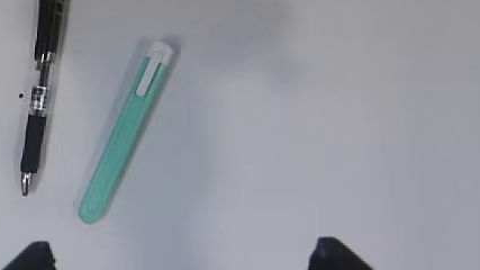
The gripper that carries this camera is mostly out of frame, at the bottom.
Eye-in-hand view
(1) Looking at the image, how far left or right of the fingertips is the green knife at pixel (126, 133) in centimeters? Number only. Use signs: + is left.
Solution: +3
(2) what's the forward distance to the green knife at pixel (126, 133) from the fingertips along the gripper's axis
I need it in centimeters. Number only.
Solution: 23
